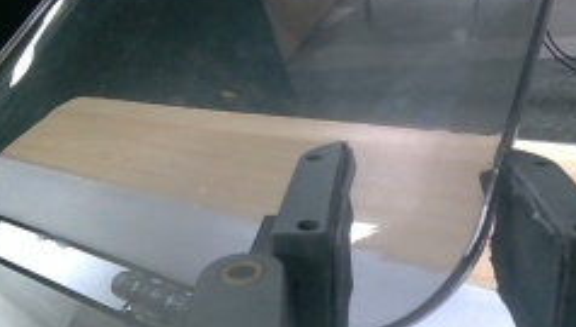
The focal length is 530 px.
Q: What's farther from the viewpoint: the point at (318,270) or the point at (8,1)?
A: the point at (8,1)
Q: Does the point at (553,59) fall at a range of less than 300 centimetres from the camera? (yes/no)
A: yes
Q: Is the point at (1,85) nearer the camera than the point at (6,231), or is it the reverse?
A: the point at (6,231)
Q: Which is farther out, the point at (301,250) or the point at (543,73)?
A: the point at (543,73)
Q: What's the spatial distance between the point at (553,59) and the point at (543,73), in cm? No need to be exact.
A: 6 centimetres
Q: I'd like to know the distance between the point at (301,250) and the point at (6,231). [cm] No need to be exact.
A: 13 centimetres
